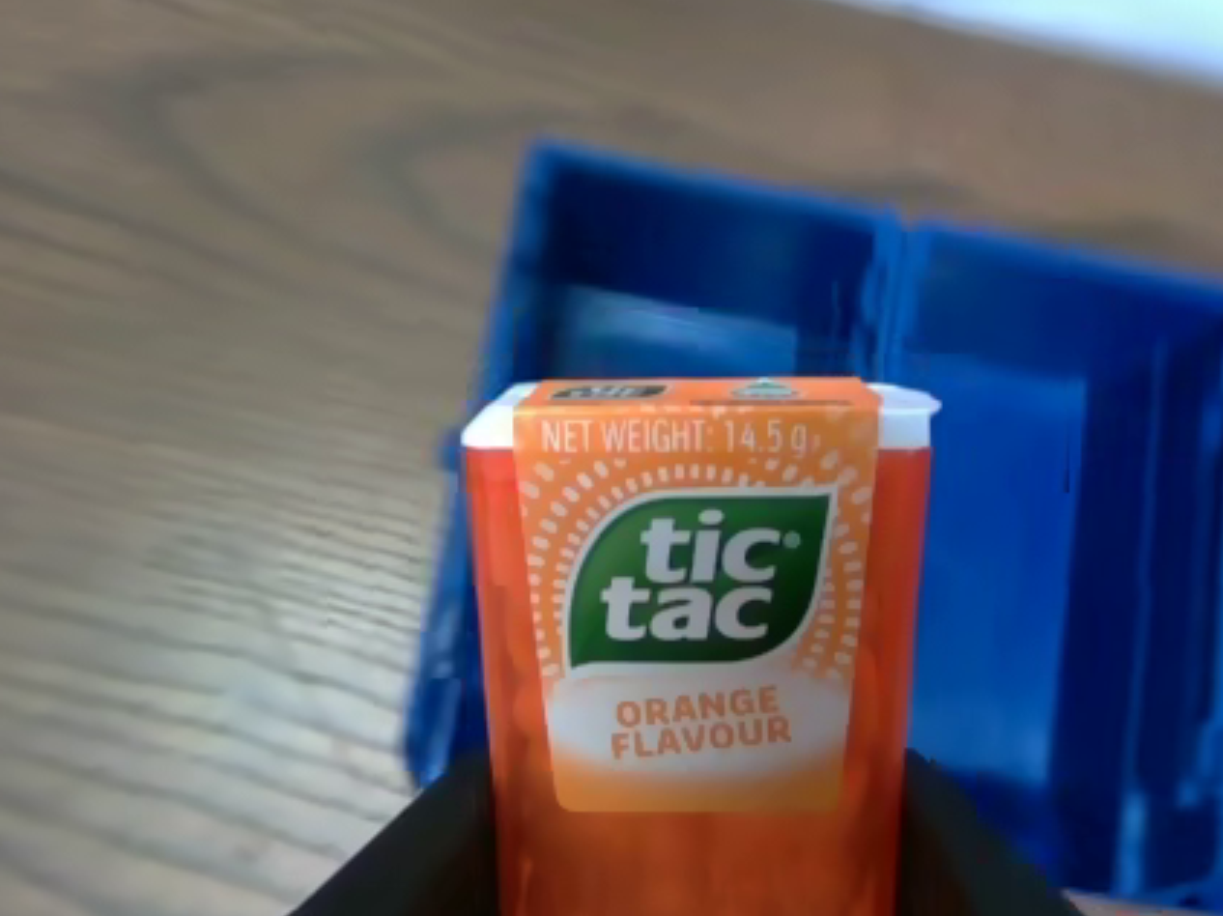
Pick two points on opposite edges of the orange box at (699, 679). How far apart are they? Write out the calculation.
Physical size ≈ 3.5 cm
Opposite edges: (488, 679), (908, 679)
Size in the image = 908 − 488 = 420 px
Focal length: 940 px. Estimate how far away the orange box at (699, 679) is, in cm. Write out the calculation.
Distance from the camera = focal length × physical size / size in the image = 940 × 3.5 / 420 = 7.8 cm
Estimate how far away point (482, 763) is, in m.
0.091
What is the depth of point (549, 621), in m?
0.075
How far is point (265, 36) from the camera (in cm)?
32.1
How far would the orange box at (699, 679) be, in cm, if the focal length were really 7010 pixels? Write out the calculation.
Distance from the camera = focal length × physical size / size in the image = 7010 × 3.5 / 420 = 58.4 cm
